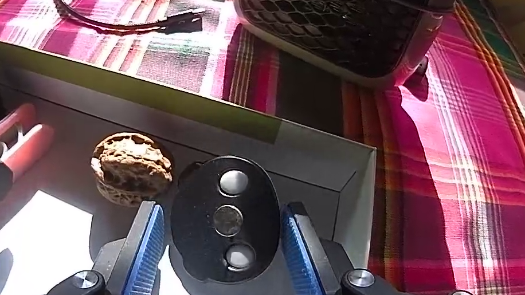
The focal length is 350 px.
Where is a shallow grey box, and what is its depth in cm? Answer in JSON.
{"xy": [357, 190], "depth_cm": 12.4}
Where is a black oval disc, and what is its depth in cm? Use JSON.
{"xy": [222, 226], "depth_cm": 11.1}
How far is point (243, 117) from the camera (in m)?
0.130
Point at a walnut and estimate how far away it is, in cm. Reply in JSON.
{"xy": [132, 168], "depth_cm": 12.1}
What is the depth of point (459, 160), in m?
0.166
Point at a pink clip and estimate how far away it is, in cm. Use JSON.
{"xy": [26, 151], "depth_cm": 13.4}
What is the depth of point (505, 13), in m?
0.312
